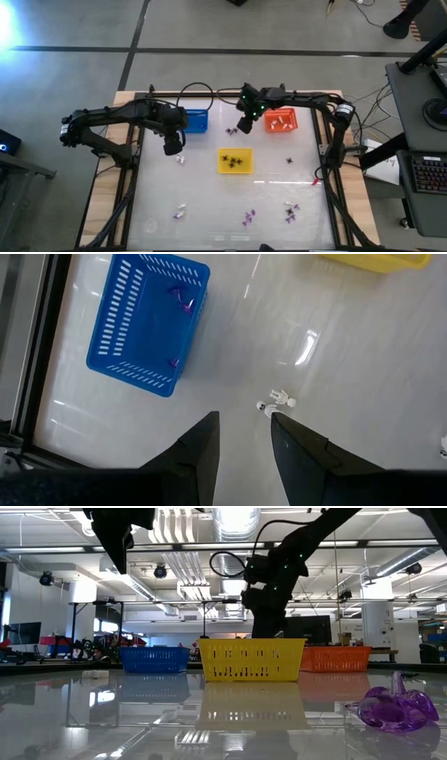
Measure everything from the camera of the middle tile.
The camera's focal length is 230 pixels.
In the approach direction, what's the distance between the fingertips and the white trinket at (280, 400)? I need it in cm. Approx. 17.5 cm.
is the white trinket at (280, 400) more right than the gripper fingers Yes.
